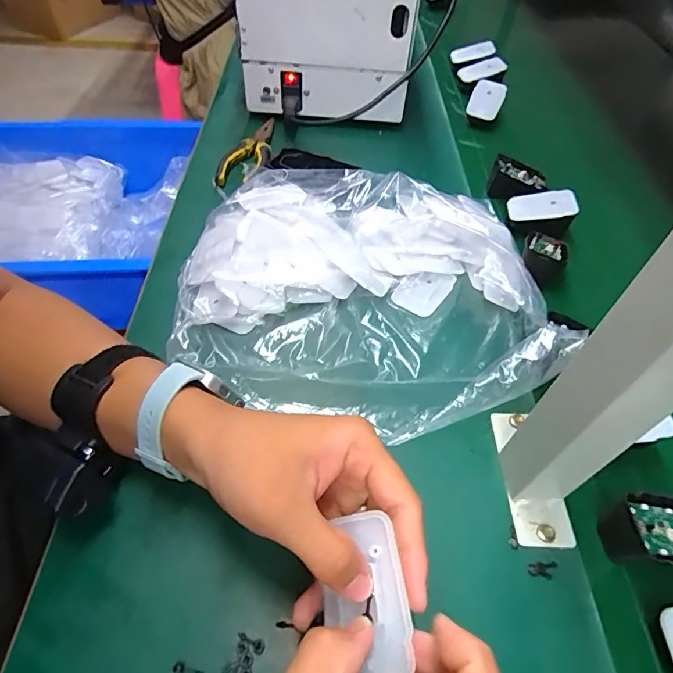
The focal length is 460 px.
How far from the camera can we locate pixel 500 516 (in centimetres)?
32.3

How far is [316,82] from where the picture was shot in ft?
1.969

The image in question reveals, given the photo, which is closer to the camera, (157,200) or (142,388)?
(142,388)

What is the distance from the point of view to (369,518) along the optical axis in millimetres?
229

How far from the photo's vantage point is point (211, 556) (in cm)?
29.7

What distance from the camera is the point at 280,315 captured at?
16.11 inches

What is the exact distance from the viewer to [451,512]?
33.0 cm

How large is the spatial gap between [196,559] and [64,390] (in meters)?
0.136

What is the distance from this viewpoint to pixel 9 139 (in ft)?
2.748

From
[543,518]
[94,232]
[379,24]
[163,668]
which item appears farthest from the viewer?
[94,232]

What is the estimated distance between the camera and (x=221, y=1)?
1176 mm

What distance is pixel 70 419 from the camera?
0.980 ft

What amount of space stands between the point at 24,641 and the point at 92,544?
0.184 ft

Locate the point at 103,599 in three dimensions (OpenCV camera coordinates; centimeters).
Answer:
(-14.1, 15.9, 28.0)

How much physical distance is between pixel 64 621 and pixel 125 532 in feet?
0.177

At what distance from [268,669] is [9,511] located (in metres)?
0.321

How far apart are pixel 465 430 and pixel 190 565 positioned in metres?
0.217

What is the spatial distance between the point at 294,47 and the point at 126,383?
0.479m

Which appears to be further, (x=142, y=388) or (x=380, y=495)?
(x=142, y=388)

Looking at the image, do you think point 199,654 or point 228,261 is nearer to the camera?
point 199,654

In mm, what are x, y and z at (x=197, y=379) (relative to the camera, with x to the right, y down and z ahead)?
(-83, 26, 278)

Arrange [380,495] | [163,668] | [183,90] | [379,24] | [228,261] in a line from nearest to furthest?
[380,495] < [163,668] < [228,261] < [379,24] < [183,90]

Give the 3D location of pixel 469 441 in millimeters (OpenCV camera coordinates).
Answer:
(102, 81, 356)
